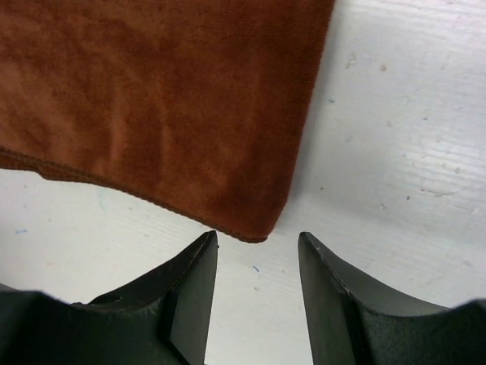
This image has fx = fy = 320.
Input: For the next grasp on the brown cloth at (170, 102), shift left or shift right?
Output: left
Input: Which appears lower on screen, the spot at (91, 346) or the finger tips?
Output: the spot at (91, 346)
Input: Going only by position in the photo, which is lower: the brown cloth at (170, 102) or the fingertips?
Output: the fingertips
